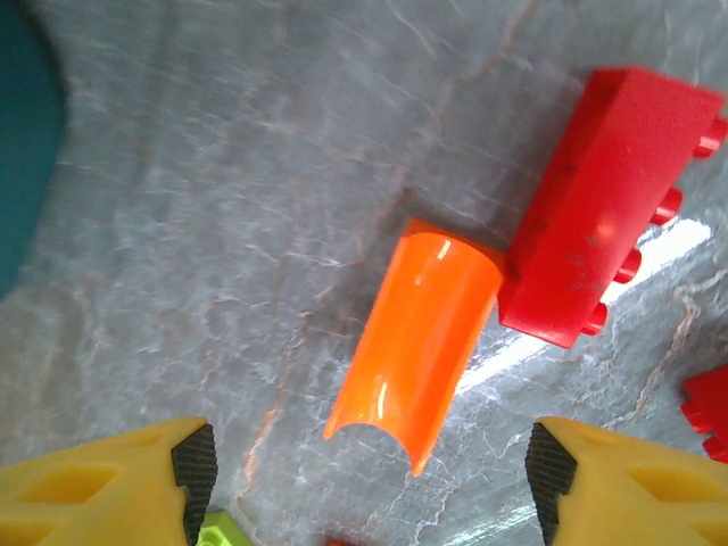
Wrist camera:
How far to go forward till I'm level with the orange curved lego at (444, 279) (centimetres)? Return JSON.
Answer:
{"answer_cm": 4.9}
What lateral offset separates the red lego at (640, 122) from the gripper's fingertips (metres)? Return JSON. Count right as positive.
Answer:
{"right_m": 0.054}
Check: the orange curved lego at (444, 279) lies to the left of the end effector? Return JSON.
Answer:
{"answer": false}
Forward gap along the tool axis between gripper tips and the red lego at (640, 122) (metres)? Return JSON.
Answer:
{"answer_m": 0.024}
